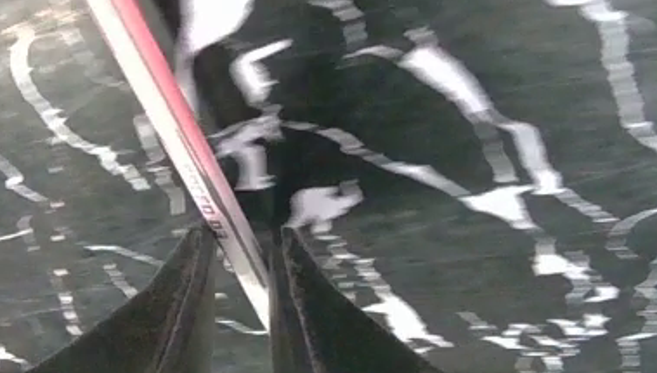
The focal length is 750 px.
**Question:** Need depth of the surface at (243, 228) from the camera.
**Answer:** approx. 15.6 cm

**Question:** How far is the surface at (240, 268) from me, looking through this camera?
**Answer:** approx. 16.6 cm

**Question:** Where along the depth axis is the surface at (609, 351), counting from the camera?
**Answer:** approx. 17.3 cm

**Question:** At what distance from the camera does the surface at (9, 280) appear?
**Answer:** approx. 17.9 cm

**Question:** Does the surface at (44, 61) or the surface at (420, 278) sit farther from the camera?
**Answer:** the surface at (420, 278)

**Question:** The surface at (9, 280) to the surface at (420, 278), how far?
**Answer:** approx. 9.9 cm

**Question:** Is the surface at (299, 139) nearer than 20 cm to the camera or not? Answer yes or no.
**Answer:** yes

